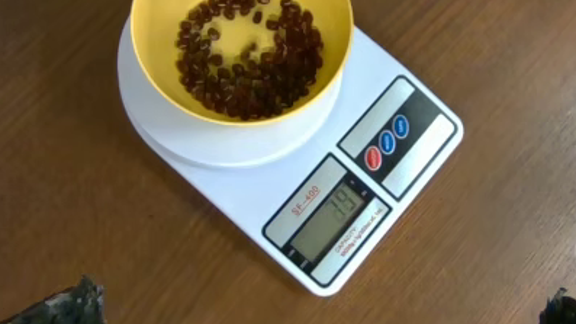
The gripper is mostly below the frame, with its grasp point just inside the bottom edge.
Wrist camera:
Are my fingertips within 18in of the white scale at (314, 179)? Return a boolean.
True

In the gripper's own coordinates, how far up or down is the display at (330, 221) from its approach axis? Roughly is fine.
Down: 10cm

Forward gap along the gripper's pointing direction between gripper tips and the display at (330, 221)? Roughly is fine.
18cm

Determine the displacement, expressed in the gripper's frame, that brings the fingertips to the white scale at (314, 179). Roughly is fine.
Left: 1cm, down: 8cm, forward: 19cm

